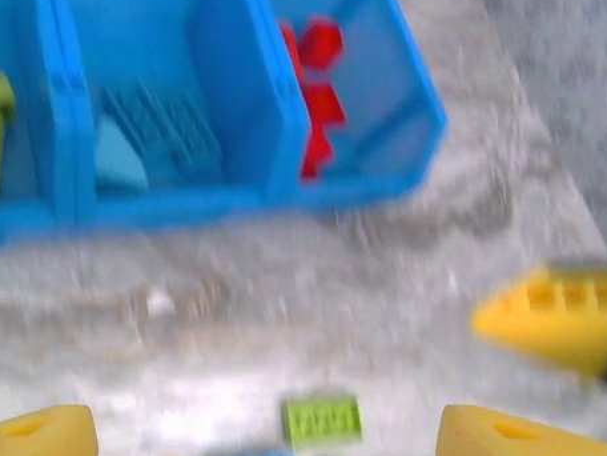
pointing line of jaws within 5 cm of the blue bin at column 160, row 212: No
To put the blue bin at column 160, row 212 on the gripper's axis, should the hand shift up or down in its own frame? Down
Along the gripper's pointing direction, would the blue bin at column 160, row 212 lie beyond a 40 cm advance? No
